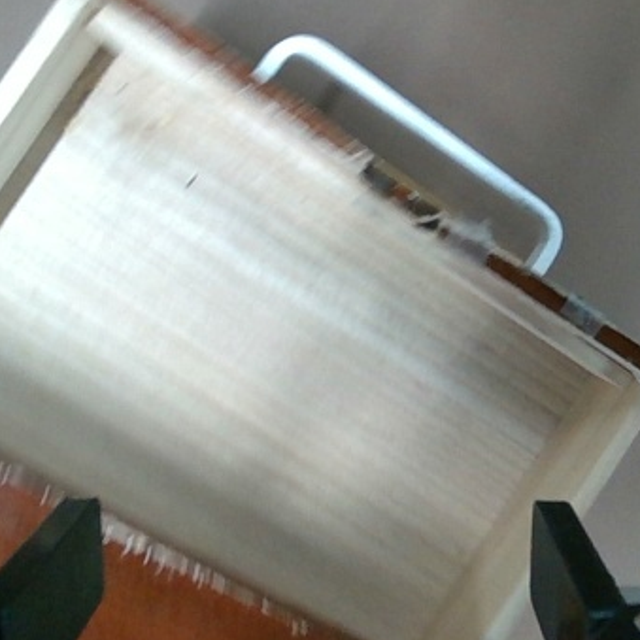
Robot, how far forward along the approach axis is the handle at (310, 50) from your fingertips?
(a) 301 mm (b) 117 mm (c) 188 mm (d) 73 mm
(c)
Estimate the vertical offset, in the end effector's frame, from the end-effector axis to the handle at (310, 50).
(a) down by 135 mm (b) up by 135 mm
(b)
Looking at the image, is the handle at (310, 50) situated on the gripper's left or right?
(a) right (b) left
(b)
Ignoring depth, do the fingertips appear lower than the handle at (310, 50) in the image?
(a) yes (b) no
(a)
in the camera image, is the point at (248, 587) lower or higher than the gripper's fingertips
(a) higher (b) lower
(b)
